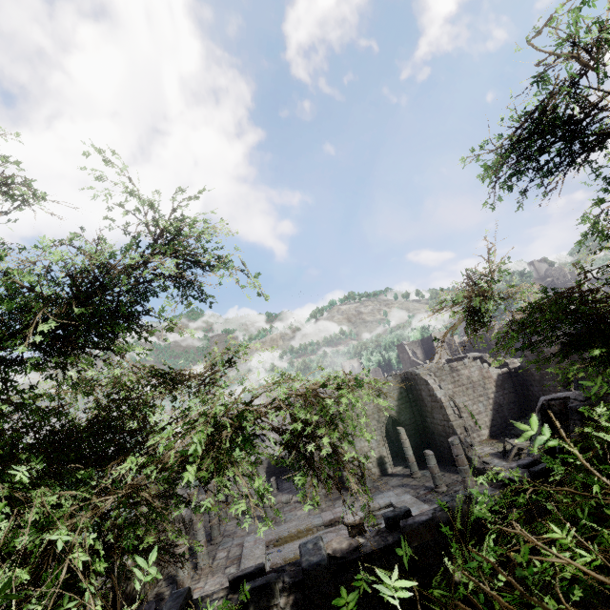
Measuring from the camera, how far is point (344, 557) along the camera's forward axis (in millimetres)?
5492

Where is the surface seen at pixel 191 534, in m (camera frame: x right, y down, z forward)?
(-8.23, 16.57, 22.05)

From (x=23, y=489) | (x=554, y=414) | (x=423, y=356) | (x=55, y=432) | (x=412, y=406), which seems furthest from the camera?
(x=423, y=356)

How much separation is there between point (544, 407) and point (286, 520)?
1828 cm

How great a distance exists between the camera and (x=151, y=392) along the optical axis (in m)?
6.42

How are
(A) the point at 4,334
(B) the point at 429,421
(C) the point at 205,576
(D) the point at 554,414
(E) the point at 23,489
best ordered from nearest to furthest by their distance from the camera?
1. (A) the point at 4,334
2. (E) the point at 23,489
3. (D) the point at 554,414
4. (C) the point at 205,576
5. (B) the point at 429,421

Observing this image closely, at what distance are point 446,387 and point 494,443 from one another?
16.9 ft

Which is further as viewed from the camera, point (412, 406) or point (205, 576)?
point (412, 406)

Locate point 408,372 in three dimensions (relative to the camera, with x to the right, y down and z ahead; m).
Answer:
(8.65, 5.62, 25.50)

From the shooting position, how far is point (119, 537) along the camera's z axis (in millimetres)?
3959

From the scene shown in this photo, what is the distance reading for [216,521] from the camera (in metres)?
19.6

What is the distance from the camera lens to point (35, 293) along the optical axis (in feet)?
9.95

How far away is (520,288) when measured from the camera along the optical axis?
596cm

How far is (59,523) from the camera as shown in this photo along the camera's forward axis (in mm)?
2309

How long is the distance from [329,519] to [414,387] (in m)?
12.1

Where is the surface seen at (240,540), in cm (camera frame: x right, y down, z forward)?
(-392, 1436, 1856)

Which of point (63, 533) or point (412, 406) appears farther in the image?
point (412, 406)

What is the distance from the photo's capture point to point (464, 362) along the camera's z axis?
89.1 feet

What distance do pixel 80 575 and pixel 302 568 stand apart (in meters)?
5.28

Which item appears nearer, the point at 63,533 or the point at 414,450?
the point at 63,533

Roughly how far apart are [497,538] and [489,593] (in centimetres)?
689

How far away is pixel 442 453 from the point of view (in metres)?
22.6

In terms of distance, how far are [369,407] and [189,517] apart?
16098 mm
